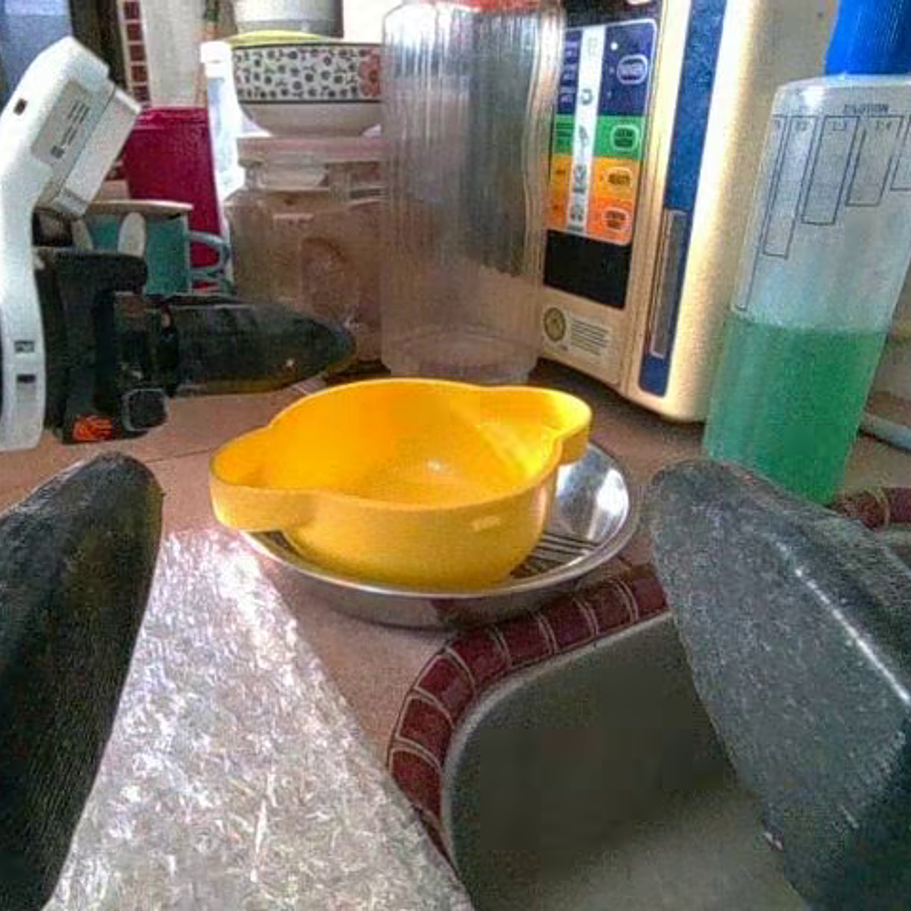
How wide should I open the fingers to get around the bowl (cm)? Number only. -> 11.8
Give me the range from the camera to the bowl. (Unit: cm) Number only. -> 32.5
